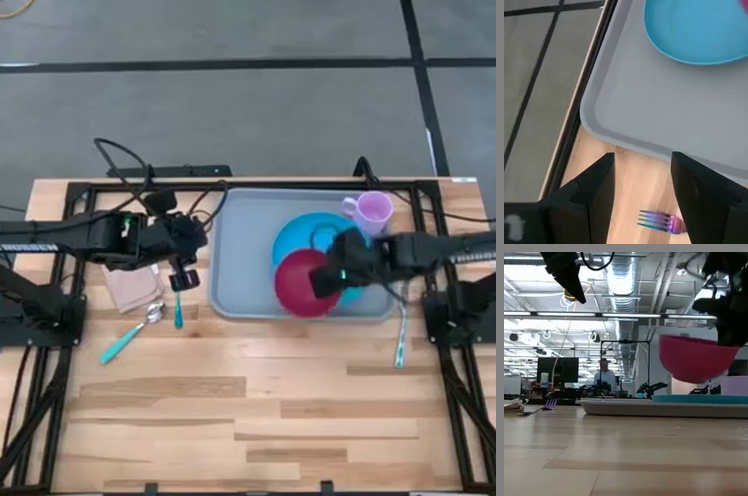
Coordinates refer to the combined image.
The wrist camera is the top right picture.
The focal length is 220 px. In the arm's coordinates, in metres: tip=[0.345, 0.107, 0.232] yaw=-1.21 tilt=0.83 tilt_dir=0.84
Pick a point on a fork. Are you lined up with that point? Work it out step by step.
Fork: pixel (660, 220)
Going straight down, the gripper lands at: (707, 191)
Error right in the image: about -0.073 m
Error up in the image: about -0.040 m
Image right, in the arm's axes = (cos(yaw), sin(yaw)) = (cos(-1.21), sin(-1.21)) = (0.353, -0.936)
Image up, in the arm's axes = (-sin(yaw), cos(yaw)) = (0.936, 0.353)
Move = error right * image right + error up * image up = -0.073 * (0.353, -0.936) + (-0.040) * (0.936, 0.353) = (-0.063, 0.054) m
Goal = tip + move = (0.345, 0.107) + (-0.063, 0.054) = (0.282, 0.161) m
Distance to move = sqrt((-0.063)^2 + 0.054^2) = 0.083 m
Lined up (within 0.02 m)? 0.083 >= 0.02, so no
